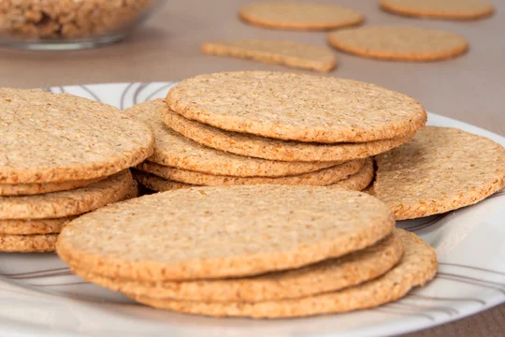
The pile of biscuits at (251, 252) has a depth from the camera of 9.1 inches.
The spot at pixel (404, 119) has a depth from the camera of 11.7 inches.
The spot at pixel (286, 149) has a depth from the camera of 11.1 inches.
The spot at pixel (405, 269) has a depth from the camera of 9.7 inches.
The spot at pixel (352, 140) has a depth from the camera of 11.1 inches.
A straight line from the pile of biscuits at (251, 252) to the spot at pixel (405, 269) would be 1.5 inches long.
